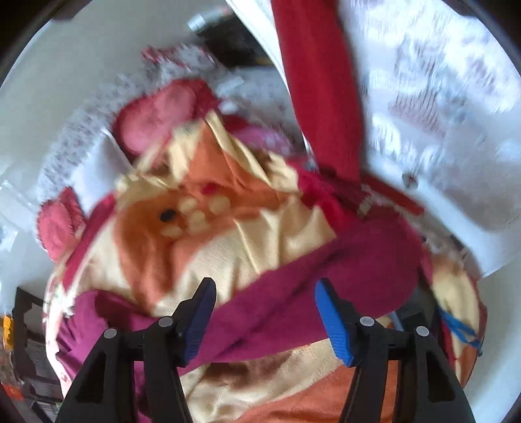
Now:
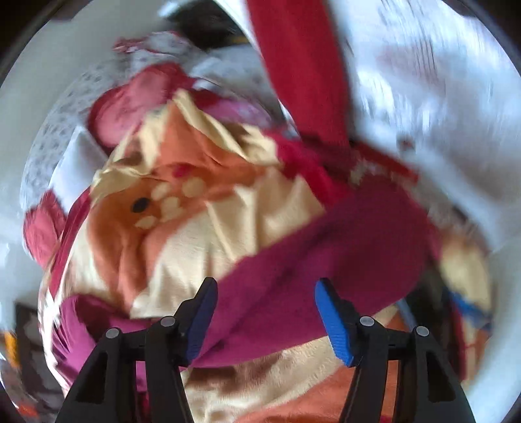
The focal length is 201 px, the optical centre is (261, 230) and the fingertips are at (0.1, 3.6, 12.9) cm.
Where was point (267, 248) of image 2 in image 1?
[287, 264]
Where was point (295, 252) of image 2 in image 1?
[310, 268]
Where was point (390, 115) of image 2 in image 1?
[397, 154]
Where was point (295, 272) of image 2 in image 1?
[309, 285]
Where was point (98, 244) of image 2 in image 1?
[124, 247]
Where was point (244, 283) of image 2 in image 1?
[266, 292]
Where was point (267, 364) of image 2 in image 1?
[277, 363]
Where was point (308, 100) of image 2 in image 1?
[327, 135]
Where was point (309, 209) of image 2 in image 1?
[324, 234]
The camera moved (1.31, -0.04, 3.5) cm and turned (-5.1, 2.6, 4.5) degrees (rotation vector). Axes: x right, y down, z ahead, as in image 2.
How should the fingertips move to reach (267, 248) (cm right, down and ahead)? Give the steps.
In image 1: (287, 264)
Lens distortion: too large to triangulate
Depth by eye ≈ 15.3 cm
Right of the camera = (x − centre x) × depth ÷ focal length = (267 − 261) × 15.3 ÷ 201 = 0.5 cm
Down from the camera = (y − centre y) × depth ÷ focal length = (248 − 230) × 15.3 ÷ 201 = 1.4 cm
Offset = (right, down, depth) − fingertips = (0.5, 1.4, 15.3) − (0.1, 3.6, 12.9) = (0.4, -2.2, 2.4) cm
Is that point where the fingertips would close? no
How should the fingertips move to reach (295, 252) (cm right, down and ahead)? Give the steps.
In image 1: (310, 268)
Lens distortion: small
Without the rotation = (310, 268) rotated by (5.1, -2.6, -4.5) degrees = (302, 246)
Disparity in x = 302 − 295 = 7 px, too small to triangulate
Depth by eye ≈ 14.5 cm
Right of the camera = (x − centre x) × depth ÷ focal length = (295 − 261) × 14.5 ÷ 201 = 2.5 cm
Down from the camera = (y − centre y) × depth ÷ focal length = (252 − 230) × 14.5 ÷ 201 = 1.6 cm
Offset = (right, down, depth) − fingertips = (2.5, 1.6, 14.5) − (0.1, 3.6, 12.9) = (2.4, -2.0, 1.6) cm
Is that point where the fingertips would close? no
